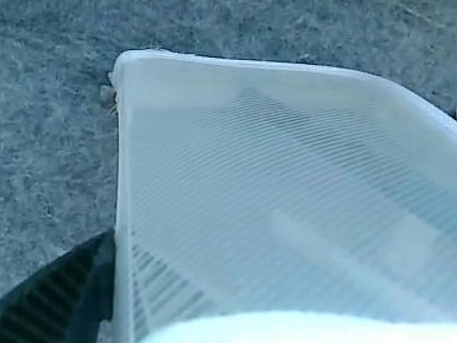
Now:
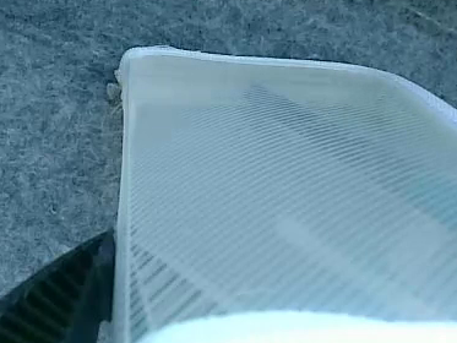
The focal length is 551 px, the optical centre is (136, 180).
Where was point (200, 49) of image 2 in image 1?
[191, 51]
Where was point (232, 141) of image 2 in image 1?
[224, 141]
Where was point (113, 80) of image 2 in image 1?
[106, 82]
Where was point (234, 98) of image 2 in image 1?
[226, 98]
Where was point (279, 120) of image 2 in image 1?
[271, 119]
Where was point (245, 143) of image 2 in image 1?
[237, 143]
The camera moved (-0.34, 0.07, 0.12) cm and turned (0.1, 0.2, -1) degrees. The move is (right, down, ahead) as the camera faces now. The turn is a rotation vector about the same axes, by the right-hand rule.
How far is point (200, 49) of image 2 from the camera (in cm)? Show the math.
Same point in image 1: (191, 51)
Lens distortion: small
Without the rotation = (191, 51) rotated by (-0.1, -0.2, 1) degrees = (191, 53)
Disparity in x = 191 - 200 = -9 px, too small to triangulate
Estimated depth ≈ 24.5 cm
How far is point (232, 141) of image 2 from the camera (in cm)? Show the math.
Same point in image 1: (224, 141)
Lens distortion: small
Without the rotation = (224, 141) rotated by (-0.1, -0.2, 1) degrees = (223, 144)
Disparity in x = 223 - 232 = -9 px, too small to triangulate
Estimated depth ≈ 22.8 cm
